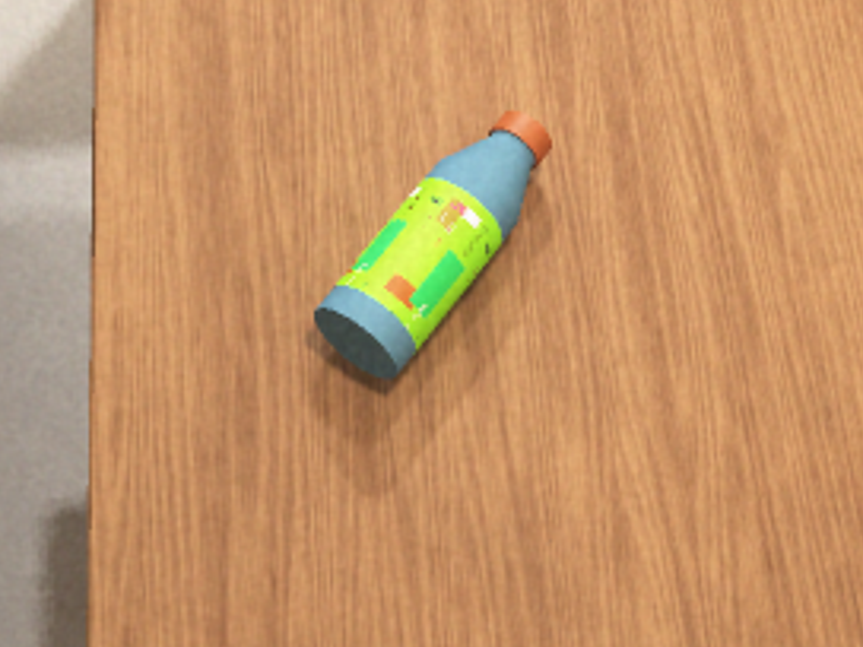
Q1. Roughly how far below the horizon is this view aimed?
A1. 65°.

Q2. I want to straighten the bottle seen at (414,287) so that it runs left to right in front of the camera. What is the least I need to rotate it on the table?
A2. 55°.

